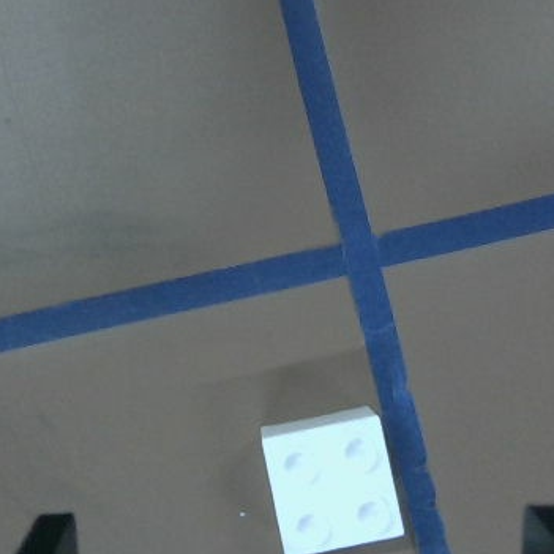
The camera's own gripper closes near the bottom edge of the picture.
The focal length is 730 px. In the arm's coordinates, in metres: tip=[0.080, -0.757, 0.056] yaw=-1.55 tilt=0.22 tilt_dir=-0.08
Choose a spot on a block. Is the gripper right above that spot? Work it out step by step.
Block: at (327, 461)
Spot straight below the gripper: (284, 494)
Error right in the image: about 0.012 m
Error up in the image: about 0.008 m
Image right, in the arm's axes = (cos(yaw), sin(yaw)) = (cos(-1.55), sin(-1.55)) = (0.021, -1.000)
Image up, in the arm's axes = (-sin(yaw), cos(yaw)) = (1.000, 0.021)
Move = error right * image right + error up * image up = 0.012 * (0.021, -1.000) + 0.008 * (1.000, 0.021) = (0.008, -0.012) m
New position = tip + move = (0.080, -0.757) + (0.008, -0.012) = (0.088, -0.769) m
Length of the move = sqrt(0.008^2 + (-0.012)^2) = 0.014 m
Lined up (within 0.02 m)? 0.014 < 0.02, so yes
